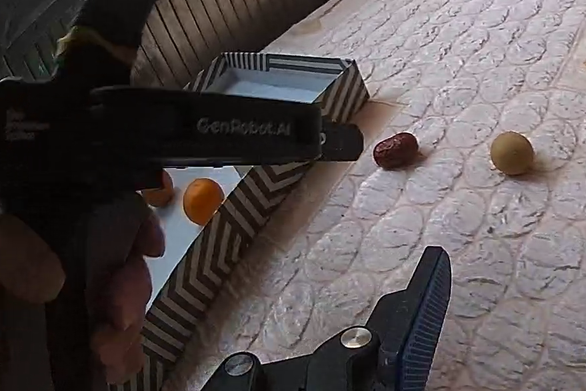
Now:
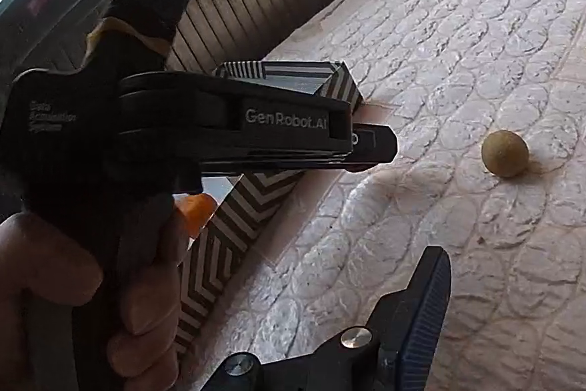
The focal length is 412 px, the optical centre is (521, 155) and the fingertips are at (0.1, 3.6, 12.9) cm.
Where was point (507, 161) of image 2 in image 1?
[514, 160]
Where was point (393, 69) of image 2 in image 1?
[398, 70]
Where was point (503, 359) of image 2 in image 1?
[515, 335]
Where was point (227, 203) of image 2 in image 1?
[239, 189]
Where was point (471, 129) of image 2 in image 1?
[477, 129]
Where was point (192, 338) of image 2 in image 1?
[197, 321]
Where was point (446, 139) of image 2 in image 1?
[453, 137]
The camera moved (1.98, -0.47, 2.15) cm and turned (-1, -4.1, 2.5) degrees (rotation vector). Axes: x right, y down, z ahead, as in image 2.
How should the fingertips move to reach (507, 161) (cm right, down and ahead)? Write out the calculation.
Same point in image 1: (514, 160)
Lens distortion: small
Without the rotation = (514, 160) rotated by (1, 4.1, -2.5) degrees = (544, 152)
Shift in x = 544 - 507 = 37 px
Pixels from centre = 544 - 521 = 23 px
Depth = (focal length * move right - pixels from centre * move ahead) / shift = (412 * 1.98 - 23 * 2.15) / 37 = (815.76 - 49.45) / 37 = 766.31 / 37 = 20.7 cm
Right of the camera = (x - centre x) * depth / focal length = (507 - 521) * 20.7 / 412 = -0.7 cm
Down from the camera = (y - centre y) * depth / focal length = (161 - 155) * 20.7 / 412 = 0.3 cm
From the fingertips = (right, down, depth) - fingertips = (-0.7, 0.3, 20.7) - (0.1, 3.6, 12.9) = (-0.8, -3.3, 7.8) cm
Between the fingers? no
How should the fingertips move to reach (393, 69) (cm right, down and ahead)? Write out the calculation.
Same point in image 1: (398, 70)
Lens distortion: small
Without the rotation = (398, 70) rotated by (1, 4.1, -2.5) degrees = (425, 69)
Shift in x = 425 - 393 = 32 px
Pixels from centre = 425 - 521 = -96 px
Depth = (focal length * move right - pixels from centre * move ahead) / shift = (412 * 1.98 - (-96) * 2.15) / 32 = (815.76 - (-206.4)) / 32 = 1022.16 / 32 = 31.9 cm
Right of the camera ≈ -10.4 cm
Down from the camera ≈ -7.0 cm
From the fingertips = (right, down, depth) - fingertips = (-10.4, -7.0, 31.9) - (0.1, 3.6, 12.9) = (-10.5, -10.6, 19.0) cm
Between the fingers? no
